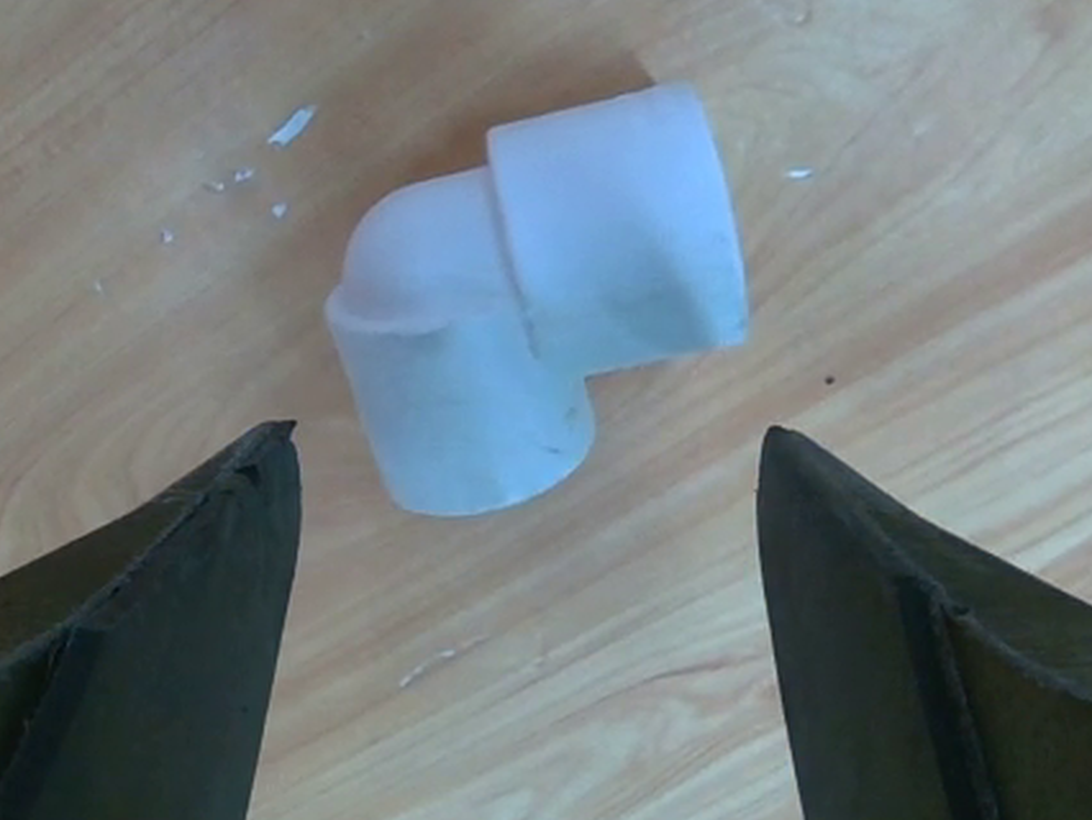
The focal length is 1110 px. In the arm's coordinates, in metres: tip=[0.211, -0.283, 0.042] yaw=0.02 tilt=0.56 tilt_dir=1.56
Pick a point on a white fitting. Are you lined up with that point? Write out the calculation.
White fitting: at (544, 267)
Going straight down, the gripper lands at: (526, 426)
Gap right in the picture ≈ 0.002 m
Gap up in the picture ≈ 0.024 m
Picture right, in the arm's axes = (cos(yaw), sin(yaw)) = (cos(0.02), sin(0.02)) = (1.000, 0.020)
Picture up, in the arm's axes = (-sin(yaw), cos(yaw)) = (-0.020, 1.000)
Move = gap right × picture right + gap up × picture up = 0.002 × (1.000, 0.020) + 0.024 × (-0.020, 1.000) = (0.002, 0.024) m
Target = tip + move = (0.211, -0.283) + (0.002, 0.024) = (0.213, -0.259) m
Distance to move = √(0.002² + 0.024²) = 0.024 m
Lined up (within 0.02 m)? 0.024 ≥ 0.02, so no
